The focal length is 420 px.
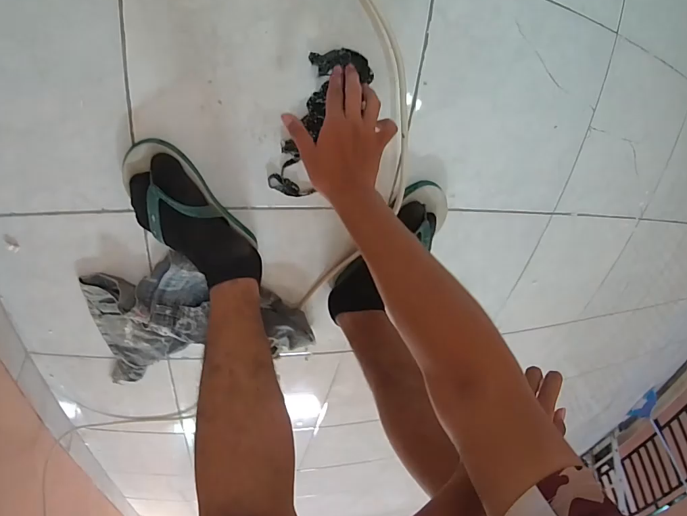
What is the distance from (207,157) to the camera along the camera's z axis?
55.9 cm

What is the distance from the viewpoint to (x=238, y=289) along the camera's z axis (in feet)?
1.811

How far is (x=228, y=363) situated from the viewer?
47.2 cm

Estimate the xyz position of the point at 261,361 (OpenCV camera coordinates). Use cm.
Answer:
(-9.8, 12.7, 49.2)

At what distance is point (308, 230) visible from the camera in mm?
687

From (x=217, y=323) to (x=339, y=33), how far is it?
16.13 inches

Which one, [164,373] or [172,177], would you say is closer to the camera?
[172,177]

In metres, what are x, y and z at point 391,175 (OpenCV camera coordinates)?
(0.078, -0.126, 0.645)

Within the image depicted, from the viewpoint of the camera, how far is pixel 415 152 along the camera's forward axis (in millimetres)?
635

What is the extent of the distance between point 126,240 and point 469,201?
60.1 cm

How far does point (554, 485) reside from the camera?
216 millimetres

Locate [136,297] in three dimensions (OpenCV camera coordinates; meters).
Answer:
(-0.358, 0.071, 0.658)

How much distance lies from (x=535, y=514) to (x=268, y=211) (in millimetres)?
555

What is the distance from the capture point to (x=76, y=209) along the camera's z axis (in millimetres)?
548

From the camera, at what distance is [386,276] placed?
39.7 cm

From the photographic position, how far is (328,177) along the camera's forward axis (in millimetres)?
488

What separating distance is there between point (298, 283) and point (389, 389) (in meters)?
0.282

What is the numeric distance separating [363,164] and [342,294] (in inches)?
13.58

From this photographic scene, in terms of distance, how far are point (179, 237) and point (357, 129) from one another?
293 mm

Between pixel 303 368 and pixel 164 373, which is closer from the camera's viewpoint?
pixel 164 373
